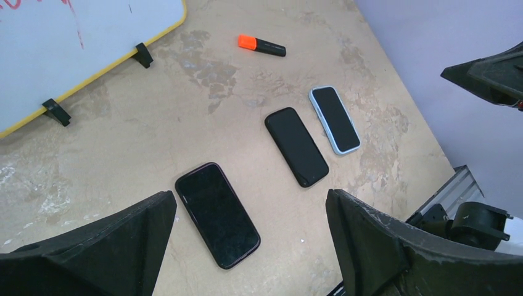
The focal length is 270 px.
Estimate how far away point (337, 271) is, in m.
0.46
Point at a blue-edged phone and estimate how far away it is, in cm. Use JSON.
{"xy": [331, 111], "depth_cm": 56.5}
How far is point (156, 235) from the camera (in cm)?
12.1
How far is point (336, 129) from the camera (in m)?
0.55
